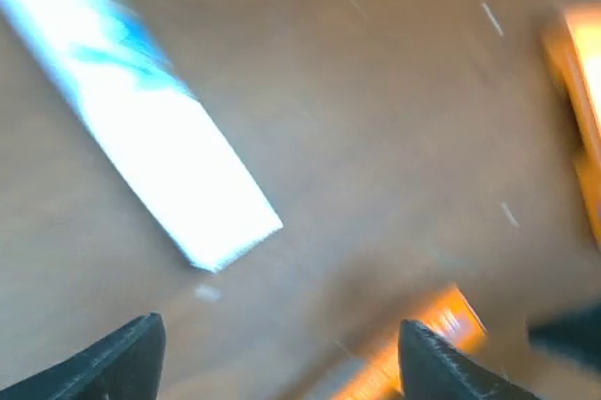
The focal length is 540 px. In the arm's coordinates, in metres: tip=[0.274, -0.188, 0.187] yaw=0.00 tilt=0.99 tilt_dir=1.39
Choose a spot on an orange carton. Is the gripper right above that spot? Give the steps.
Orange carton: at (586, 59)
Spot straight below the gripper: (212, 318)
Gap right in the picture ≈ 0.251 m
Gap up in the picture ≈ 0.179 m
Picture right, in the arm's axes = (cos(yaw), sin(yaw)) = (cos(0.00), sin(0.00)) = (1.000, 0.000)
Picture up, in the arm's axes = (-sin(yaw), cos(yaw)) = (0.000, 1.000)
Move = gap right × picture right + gap up × picture up = 0.251 × (1.000, 0.000) + 0.179 × (0.000, 1.000) = (0.251, 0.179) m
Target = tip + move = (0.274, -0.188) + (0.251, 0.179) = (0.525, -0.009) m
Length of the move = √(0.251² + 0.179²) = 0.308 m
Lined up (within 0.02 m)? 0.308 ≥ 0.02, so no
